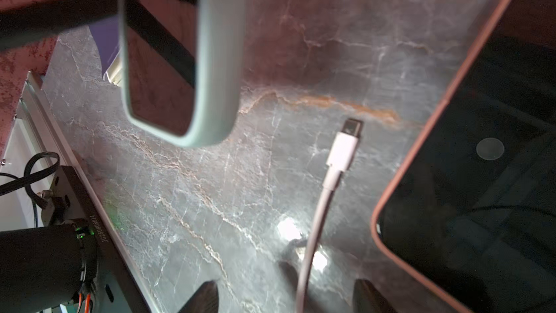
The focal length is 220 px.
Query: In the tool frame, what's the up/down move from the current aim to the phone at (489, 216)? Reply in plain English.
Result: Nudge it 3.6 cm up.
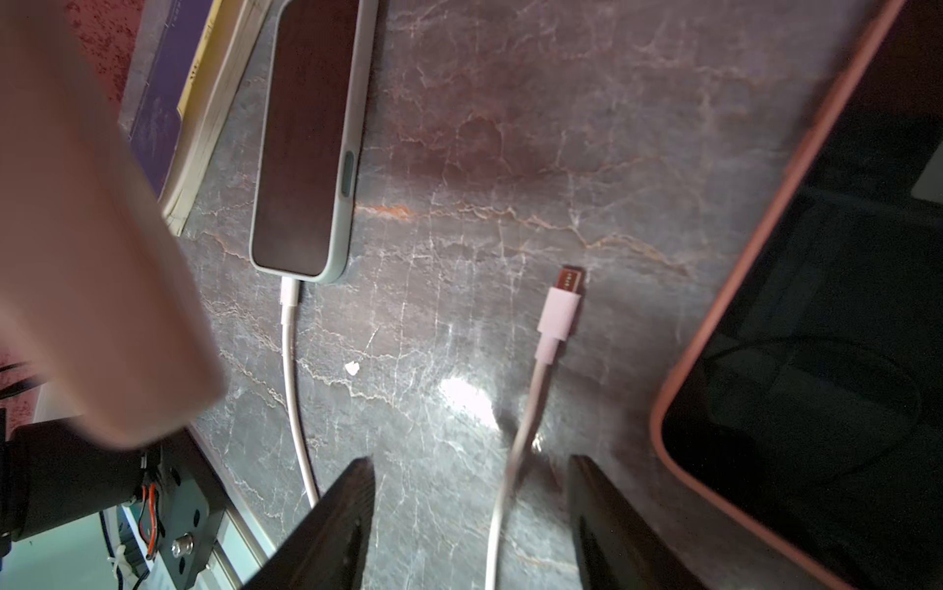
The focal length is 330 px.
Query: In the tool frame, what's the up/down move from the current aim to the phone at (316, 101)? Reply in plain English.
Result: Nudge it 9.3 cm up.
